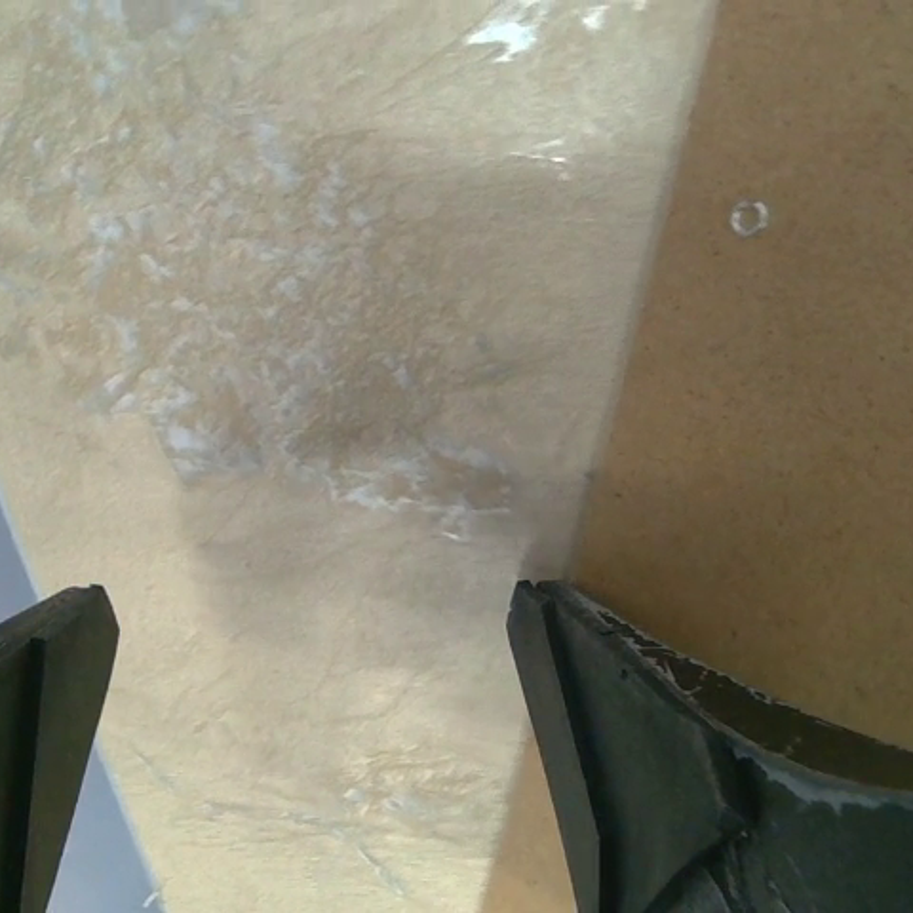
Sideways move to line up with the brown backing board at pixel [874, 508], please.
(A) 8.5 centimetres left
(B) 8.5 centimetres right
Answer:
B
